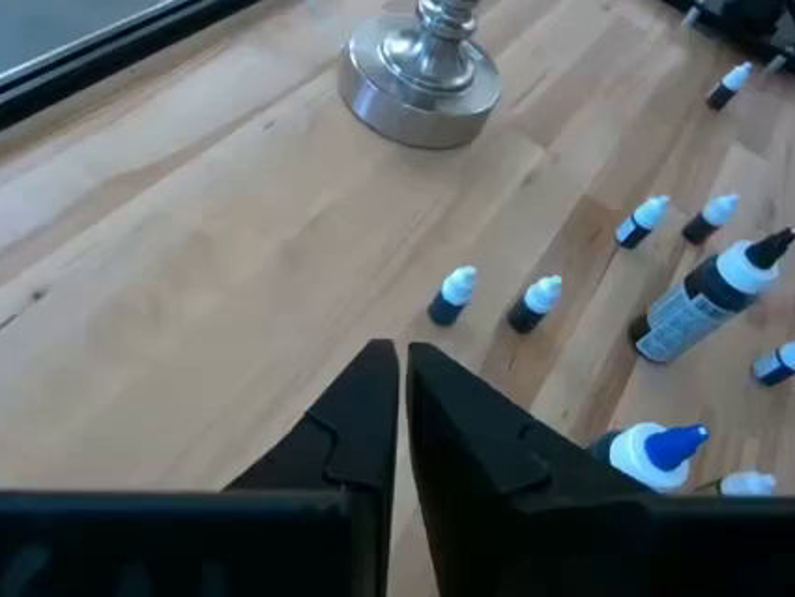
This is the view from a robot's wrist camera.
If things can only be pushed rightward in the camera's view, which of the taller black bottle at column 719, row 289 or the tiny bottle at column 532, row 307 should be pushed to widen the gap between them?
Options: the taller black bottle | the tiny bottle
the taller black bottle
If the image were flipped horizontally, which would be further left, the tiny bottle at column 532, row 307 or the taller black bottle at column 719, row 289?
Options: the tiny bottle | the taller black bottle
the taller black bottle
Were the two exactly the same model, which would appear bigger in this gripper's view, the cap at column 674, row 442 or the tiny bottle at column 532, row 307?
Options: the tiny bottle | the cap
the cap
